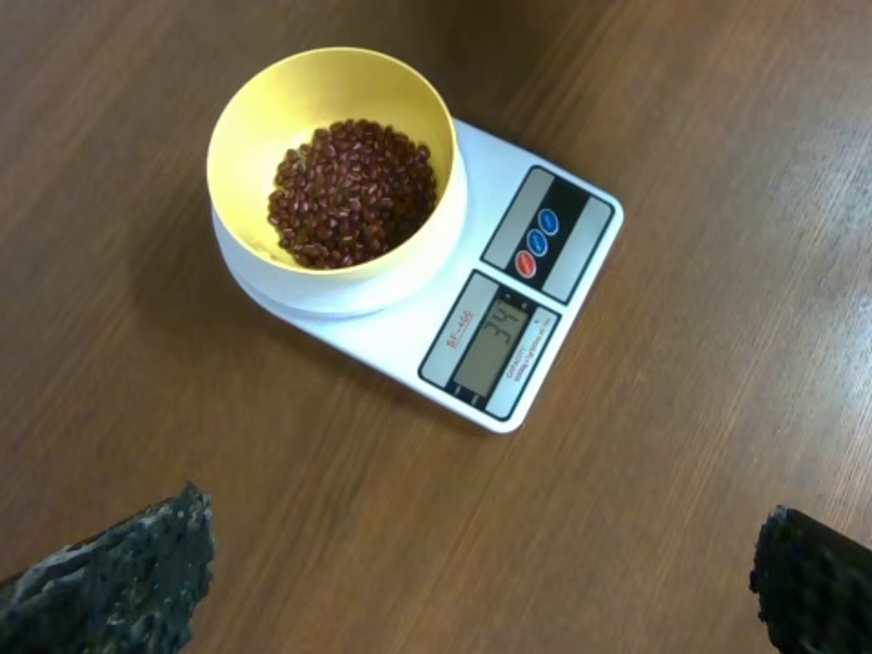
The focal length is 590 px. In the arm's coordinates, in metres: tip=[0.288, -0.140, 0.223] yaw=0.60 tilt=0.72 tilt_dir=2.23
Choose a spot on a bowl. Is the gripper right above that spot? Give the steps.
Bowl: pixel (329, 84)
Where the gripper would land: (514, 501)
Error right in the picture: about -0.095 m
Error up in the picture: about 0.212 m
Picture right, in the arm's axes = (cos(yaw), sin(yaw)) = (cos(0.60), sin(0.60)) = (0.825, 0.565)
Picture up, in the arm's axes = (-sin(yaw), cos(yaw)) = (-0.565, 0.825)
Move = error right * picture right + error up * picture up = -0.095 * (0.825, 0.565) + 0.212 * (-0.565, 0.825) = (-0.198, 0.121) m
New position = tip + move = (0.288, -0.140) + (-0.198, 0.121) = (0.090, -0.019) m
Distance to move = sqrt((-0.198)^2 + 0.121^2) = 0.232 m
Lined up (within 0.02 m)? 0.232 >= 0.02, so no
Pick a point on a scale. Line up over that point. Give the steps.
Scale: pixel (465, 342)
Where the gripper would land: (514, 501)
Error right in the picture: about -0.026 m
Error up in the picture: about 0.083 m
Picture right, in the arm's axes = (cos(yaw), sin(yaw)) = (cos(0.60), sin(0.60)) = (0.825, 0.565)
Picture up, in the arm's axes = (-sin(yaw), cos(yaw)) = (-0.565, 0.825)
Move = error right * picture right + error up * picture up = -0.026 * (0.825, 0.565) + 0.083 * (-0.565, 0.825) = (-0.068, 0.054) m
New position = tip + move = (0.288, -0.140) + (-0.068, 0.054) = (0.220, -0.086) m
Distance to move = sqrt((-0.068)^2 + 0.054^2) = 0.087 m
Lined up before the move (within 0.02 m)? 0.087 >= 0.02, so no
